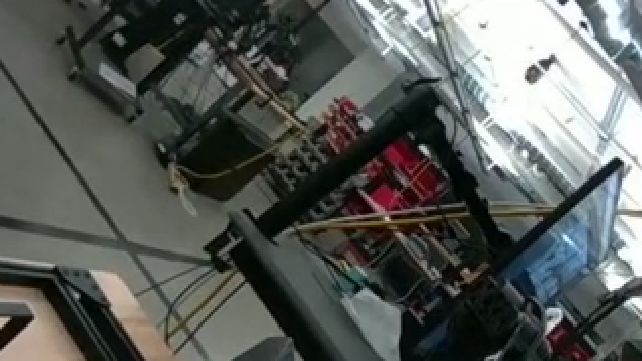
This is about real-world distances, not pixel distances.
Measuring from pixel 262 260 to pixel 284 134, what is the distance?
12.946 feet

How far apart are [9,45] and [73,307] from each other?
3740 mm

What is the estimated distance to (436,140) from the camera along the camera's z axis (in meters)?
1.20

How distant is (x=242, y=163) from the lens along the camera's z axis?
482.7 centimetres

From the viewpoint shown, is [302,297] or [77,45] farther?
[77,45]

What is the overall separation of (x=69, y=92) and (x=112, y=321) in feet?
12.28

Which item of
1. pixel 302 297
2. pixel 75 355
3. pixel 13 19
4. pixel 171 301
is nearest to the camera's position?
pixel 75 355

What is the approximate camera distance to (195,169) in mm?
4794

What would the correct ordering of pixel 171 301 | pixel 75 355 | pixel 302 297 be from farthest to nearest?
pixel 171 301 → pixel 302 297 → pixel 75 355

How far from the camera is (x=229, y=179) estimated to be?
4.89m

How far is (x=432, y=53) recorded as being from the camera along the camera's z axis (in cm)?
493.1

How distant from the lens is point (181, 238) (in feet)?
13.04

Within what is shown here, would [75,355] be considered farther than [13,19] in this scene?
No

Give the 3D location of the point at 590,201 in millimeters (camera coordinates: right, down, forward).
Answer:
(411, 31, 962)

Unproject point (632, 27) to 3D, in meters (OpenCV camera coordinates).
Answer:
(1.813, -0.892, 3.727)

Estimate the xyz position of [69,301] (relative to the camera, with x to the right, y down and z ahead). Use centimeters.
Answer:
(-29.3, 14.4, 79.9)

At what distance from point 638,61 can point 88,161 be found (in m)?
3.16

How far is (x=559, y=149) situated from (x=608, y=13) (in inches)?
49.29

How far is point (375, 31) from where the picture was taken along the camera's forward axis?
197.93 inches

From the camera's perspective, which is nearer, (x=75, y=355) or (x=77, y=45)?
(x=75, y=355)

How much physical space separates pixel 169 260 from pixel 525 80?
2820mm

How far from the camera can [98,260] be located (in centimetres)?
305.7

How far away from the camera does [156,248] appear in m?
3.62
